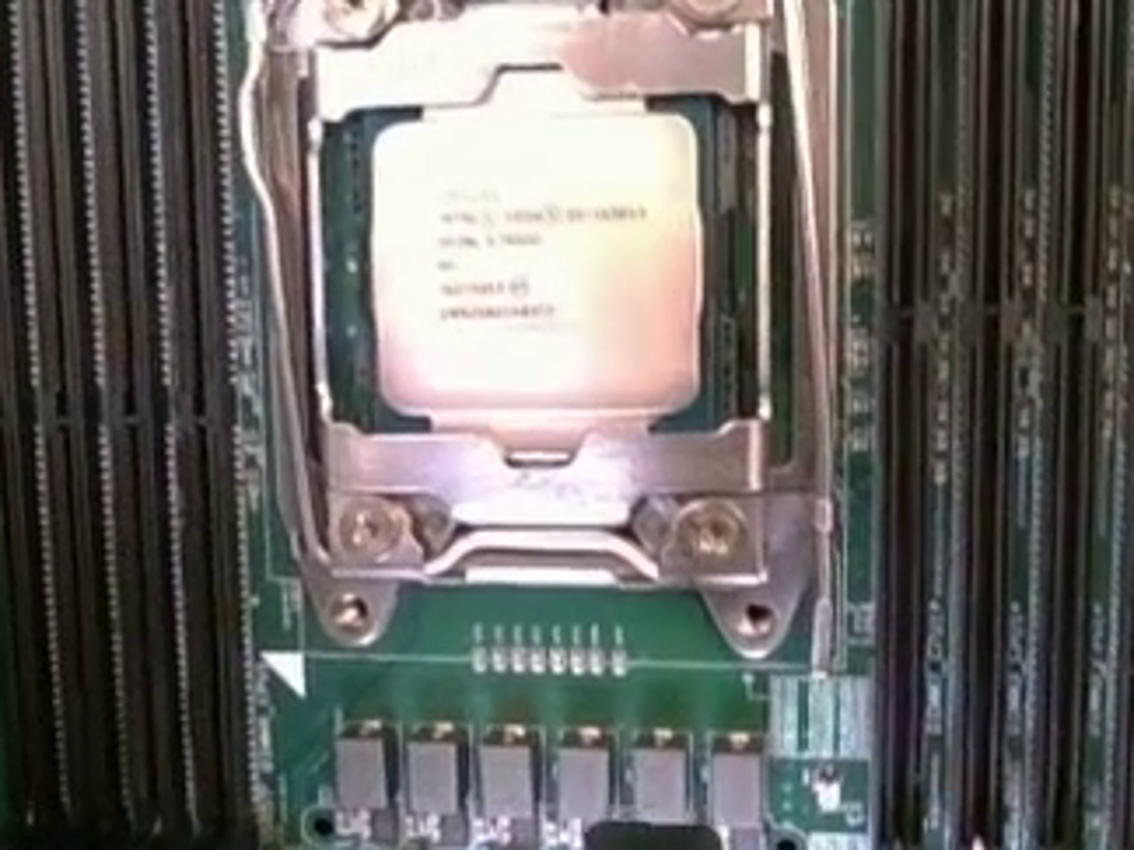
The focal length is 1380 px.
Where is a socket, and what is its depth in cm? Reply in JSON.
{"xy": [775, 155], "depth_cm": 17.3}
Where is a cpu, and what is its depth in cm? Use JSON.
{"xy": [537, 260], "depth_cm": 17.6}
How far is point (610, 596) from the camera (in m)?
0.19
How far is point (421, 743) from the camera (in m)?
0.19
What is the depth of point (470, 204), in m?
0.18
